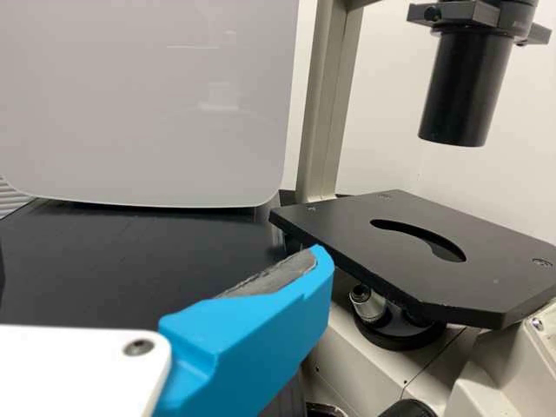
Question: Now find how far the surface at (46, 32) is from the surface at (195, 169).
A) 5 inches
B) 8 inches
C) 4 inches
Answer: B)

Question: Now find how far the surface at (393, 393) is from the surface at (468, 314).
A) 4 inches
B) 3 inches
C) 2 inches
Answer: A)

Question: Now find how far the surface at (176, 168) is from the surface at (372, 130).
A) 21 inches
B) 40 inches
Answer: A)

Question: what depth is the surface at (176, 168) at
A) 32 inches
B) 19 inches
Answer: B)

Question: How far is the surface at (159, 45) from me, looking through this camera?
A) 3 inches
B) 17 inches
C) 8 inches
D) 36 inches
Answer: B)

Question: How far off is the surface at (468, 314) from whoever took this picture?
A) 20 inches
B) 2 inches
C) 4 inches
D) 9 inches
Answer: D)

